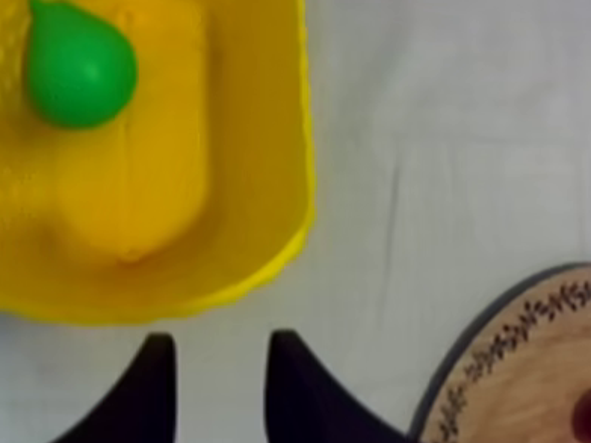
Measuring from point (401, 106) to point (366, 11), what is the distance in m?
0.074

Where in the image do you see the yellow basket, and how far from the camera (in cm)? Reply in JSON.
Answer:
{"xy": [114, 301], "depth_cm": 26.8}

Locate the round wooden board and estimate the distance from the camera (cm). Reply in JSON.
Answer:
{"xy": [528, 395], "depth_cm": 41.8}

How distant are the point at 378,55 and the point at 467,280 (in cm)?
17.4

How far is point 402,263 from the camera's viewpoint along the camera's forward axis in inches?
16.05

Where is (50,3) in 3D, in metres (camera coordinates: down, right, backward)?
(-0.129, -0.139, -0.303)

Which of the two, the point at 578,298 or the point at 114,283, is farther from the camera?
the point at 578,298

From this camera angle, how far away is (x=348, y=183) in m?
0.401

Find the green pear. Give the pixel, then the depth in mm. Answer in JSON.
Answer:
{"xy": [77, 65], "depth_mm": 297}

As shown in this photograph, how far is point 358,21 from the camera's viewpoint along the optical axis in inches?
15.97

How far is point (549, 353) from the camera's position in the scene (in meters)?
0.421

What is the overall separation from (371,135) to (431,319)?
0.450 feet

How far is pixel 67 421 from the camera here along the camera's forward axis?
34.7 cm

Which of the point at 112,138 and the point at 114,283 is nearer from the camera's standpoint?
the point at 114,283

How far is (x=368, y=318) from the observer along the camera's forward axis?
401 millimetres

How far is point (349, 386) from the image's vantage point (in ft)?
1.301

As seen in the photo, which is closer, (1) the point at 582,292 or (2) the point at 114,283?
(2) the point at 114,283

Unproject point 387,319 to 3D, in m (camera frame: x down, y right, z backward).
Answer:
(0.068, 0.065, -0.404)

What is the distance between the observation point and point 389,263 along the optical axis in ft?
1.331

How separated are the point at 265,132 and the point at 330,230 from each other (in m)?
0.100
